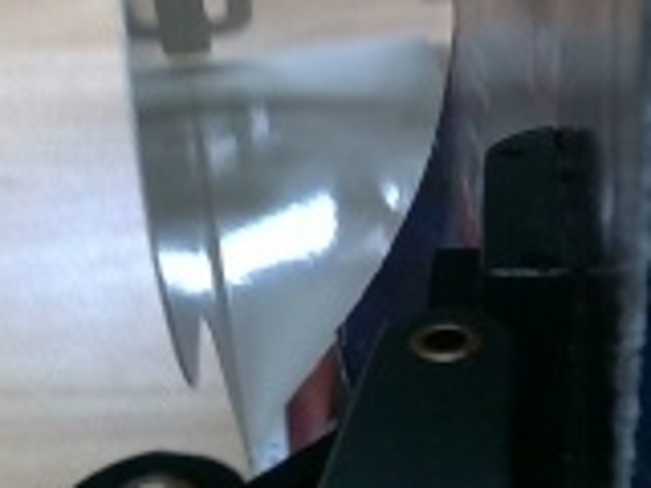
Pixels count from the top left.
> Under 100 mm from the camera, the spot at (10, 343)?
No.
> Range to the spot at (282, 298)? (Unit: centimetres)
28.0 cm.
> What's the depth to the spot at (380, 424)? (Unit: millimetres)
67 mm.
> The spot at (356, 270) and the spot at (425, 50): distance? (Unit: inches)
3.3 in.
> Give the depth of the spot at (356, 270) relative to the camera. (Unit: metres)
0.284 m.
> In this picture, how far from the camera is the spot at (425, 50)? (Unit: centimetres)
30.8 cm.
